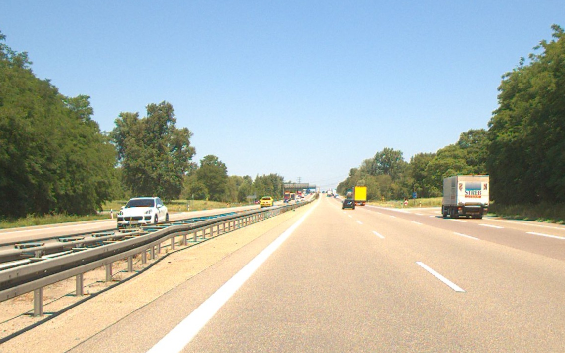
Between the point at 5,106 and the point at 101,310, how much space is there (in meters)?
57.2

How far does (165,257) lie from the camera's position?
20853 millimetres

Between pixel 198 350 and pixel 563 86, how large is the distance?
58853mm

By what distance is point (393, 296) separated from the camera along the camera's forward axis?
12.4 m

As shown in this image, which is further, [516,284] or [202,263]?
[202,263]

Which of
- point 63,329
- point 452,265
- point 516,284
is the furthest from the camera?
point 452,265

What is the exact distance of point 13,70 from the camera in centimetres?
7544

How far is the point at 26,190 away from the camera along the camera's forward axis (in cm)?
7996

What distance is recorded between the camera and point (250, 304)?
1158 cm

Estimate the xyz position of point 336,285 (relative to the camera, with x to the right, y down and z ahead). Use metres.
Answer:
(0.96, 1.83, 14.04)

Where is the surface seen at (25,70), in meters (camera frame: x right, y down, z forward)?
(-23.51, -9.28, 75.51)

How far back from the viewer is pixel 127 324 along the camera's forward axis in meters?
9.66

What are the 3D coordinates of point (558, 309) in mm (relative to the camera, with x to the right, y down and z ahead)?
(3898, 1789, 11011)

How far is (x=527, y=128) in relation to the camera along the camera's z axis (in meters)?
70.3

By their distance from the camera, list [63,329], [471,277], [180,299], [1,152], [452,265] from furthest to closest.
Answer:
[1,152], [452,265], [471,277], [180,299], [63,329]

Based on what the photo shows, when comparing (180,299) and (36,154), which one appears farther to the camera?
(36,154)

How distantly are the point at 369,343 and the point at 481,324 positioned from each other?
1975 millimetres

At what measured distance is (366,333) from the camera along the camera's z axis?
903cm

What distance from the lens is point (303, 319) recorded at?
1008 cm

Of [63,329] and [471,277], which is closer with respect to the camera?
[63,329]

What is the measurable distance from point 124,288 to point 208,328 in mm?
4415

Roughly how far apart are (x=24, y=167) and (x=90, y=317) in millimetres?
67861

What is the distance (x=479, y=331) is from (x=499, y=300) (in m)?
3.04
